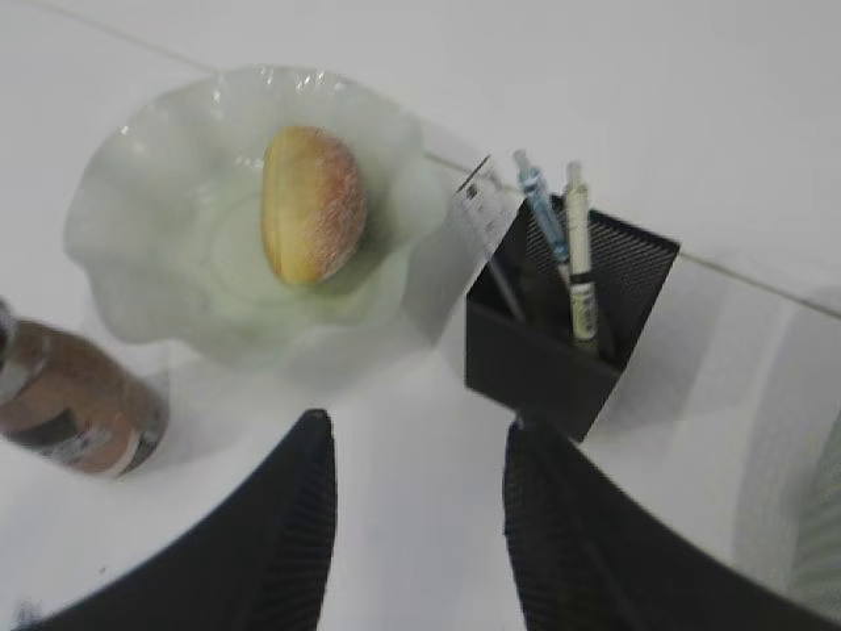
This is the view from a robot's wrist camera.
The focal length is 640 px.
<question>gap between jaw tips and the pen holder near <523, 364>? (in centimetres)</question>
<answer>18.4cm</answer>
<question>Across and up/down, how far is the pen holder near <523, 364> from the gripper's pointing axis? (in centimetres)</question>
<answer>5.2cm right; 8.2cm down</answer>
